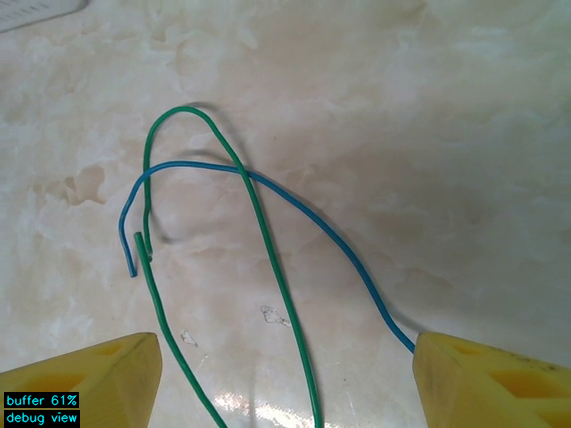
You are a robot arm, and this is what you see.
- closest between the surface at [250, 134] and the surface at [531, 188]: the surface at [531, 188]
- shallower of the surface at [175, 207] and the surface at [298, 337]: the surface at [298, 337]
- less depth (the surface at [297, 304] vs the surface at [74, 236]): the surface at [297, 304]
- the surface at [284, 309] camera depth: 6.5 in
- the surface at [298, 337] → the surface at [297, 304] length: 0.6 in
